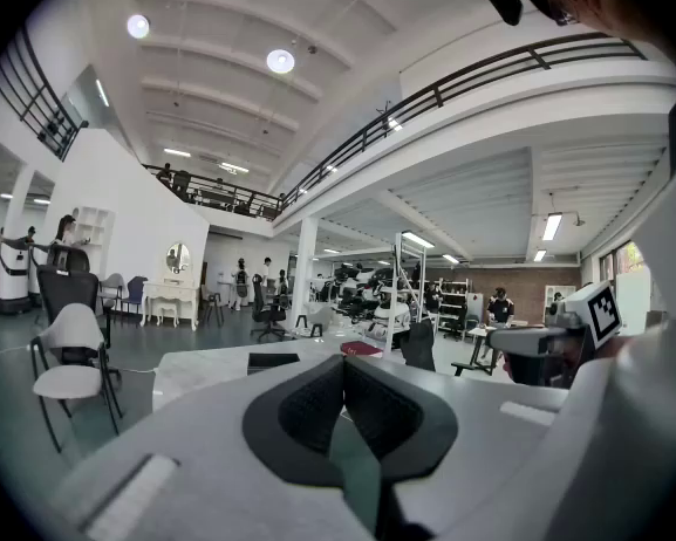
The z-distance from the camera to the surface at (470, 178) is 1.88 m.
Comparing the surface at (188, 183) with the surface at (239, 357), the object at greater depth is the surface at (188, 183).
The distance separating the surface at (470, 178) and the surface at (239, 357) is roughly 3.04 m.
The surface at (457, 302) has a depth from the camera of 5.31 m.
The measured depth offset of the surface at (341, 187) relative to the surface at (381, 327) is 0.76 m.
